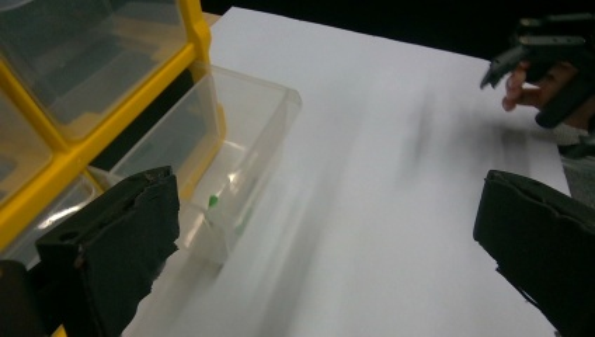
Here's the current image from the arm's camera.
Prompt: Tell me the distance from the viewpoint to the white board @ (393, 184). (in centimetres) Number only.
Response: 30.7

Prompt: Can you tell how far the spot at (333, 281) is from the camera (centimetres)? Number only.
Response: 24.2

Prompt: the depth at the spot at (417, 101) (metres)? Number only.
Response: 0.394

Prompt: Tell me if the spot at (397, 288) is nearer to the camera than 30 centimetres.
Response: yes

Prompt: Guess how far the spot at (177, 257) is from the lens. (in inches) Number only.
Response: 9.7

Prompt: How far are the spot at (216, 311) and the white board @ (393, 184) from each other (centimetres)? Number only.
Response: 19.8

